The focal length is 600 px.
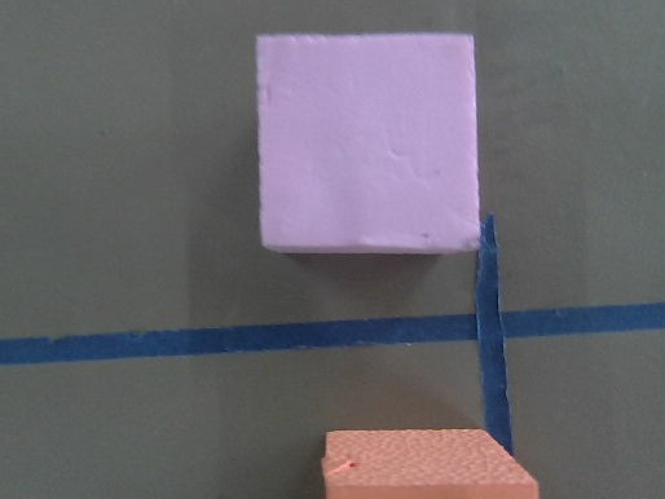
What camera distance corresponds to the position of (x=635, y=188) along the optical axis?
9.16 inches

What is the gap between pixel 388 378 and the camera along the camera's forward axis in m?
0.230

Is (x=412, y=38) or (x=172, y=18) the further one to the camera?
(x=172, y=18)

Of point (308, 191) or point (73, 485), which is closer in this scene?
point (308, 191)

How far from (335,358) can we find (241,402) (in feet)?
0.129

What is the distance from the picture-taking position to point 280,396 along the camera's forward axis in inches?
9.01

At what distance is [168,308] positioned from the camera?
230 millimetres

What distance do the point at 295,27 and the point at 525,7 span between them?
9.0 centimetres

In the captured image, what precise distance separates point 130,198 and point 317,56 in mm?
101

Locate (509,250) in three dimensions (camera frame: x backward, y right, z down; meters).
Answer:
(-0.231, 0.068, 0.000)

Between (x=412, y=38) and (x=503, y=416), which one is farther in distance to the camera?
(x=503, y=416)

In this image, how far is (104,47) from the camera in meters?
0.232

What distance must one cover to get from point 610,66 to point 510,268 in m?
0.088

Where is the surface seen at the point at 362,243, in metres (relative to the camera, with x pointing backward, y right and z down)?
(-0.171, 0.009, -0.002)

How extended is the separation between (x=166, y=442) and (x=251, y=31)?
0.531ft

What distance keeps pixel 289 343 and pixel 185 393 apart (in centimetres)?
4.4

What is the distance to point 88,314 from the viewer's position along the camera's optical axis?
229mm

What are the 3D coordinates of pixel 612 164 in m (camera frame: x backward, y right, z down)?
(-0.233, 0.108, -0.033)

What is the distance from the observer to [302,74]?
0.563 ft

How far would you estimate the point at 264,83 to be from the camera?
6.75 inches

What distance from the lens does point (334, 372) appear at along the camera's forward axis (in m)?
0.229
